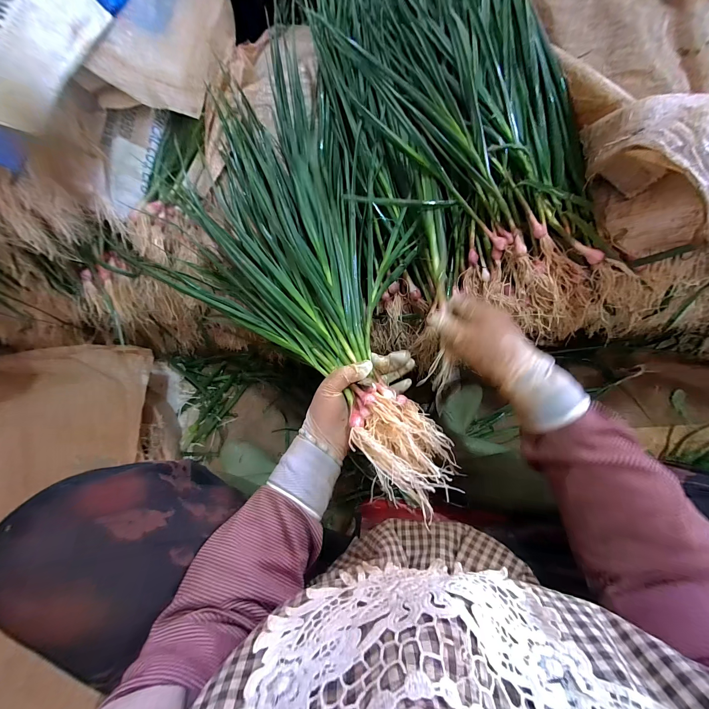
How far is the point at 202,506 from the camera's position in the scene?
303mm

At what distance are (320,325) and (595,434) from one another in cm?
28.5

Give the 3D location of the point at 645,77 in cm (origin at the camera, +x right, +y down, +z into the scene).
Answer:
(34.3, -32.7, 35.9)

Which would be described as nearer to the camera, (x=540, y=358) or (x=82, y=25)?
(x=540, y=358)

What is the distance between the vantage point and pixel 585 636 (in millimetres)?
169

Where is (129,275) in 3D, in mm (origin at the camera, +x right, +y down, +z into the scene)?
(-351, -123, 474)

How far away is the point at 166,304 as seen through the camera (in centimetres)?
51.4

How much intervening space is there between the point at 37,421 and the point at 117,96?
2.011 ft

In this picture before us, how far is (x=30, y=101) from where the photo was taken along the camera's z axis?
314 mm

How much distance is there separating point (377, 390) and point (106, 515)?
0.260m

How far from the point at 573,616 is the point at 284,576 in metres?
0.213

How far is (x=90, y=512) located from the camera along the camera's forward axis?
250mm

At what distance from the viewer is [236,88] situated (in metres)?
0.455

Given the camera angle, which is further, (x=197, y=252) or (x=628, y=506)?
(x=197, y=252)

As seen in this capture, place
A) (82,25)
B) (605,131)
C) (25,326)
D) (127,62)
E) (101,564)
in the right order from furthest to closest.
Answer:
1. (25,326)
2. (127,62)
3. (82,25)
4. (605,131)
5. (101,564)

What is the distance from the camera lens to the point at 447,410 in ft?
1.909

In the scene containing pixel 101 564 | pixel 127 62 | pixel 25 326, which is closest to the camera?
pixel 101 564

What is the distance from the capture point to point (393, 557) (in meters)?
0.286

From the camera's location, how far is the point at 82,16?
14.75 inches

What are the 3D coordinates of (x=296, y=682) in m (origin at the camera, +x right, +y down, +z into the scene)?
(-0.027, 0.155, 0.144)

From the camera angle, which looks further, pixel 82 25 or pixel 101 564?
pixel 82 25

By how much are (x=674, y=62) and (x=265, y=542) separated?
0.663m

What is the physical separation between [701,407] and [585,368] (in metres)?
0.237
